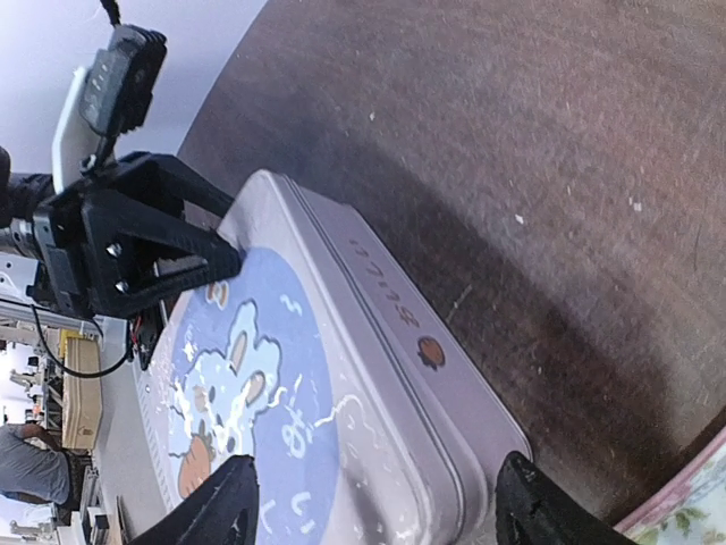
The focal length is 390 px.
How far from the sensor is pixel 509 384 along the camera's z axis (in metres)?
0.137

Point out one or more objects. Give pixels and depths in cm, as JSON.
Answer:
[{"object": "lid", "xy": [284, 409], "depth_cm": 12.8}]

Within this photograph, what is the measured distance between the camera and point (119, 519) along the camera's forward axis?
0.412 m

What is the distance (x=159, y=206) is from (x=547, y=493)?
23.2cm

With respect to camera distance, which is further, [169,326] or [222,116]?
[222,116]

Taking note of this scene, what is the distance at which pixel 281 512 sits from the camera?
0.385 ft

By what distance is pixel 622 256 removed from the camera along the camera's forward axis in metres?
0.118

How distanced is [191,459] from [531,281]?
0.190 m

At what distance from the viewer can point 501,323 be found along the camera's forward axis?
14.5 cm

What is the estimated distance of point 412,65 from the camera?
0.691 ft

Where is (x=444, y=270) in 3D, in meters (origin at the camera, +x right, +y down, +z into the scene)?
(0.033, 0.001, 0.169)

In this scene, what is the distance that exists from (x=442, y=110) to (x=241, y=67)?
342 millimetres

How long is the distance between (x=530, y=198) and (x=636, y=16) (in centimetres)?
10.8

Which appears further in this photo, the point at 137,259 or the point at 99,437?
the point at 99,437

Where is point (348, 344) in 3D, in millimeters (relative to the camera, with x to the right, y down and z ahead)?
(-6, 22, 112)

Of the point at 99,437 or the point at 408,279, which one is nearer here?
the point at 408,279

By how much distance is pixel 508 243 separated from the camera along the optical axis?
0.150 m

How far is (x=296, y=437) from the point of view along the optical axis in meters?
0.120
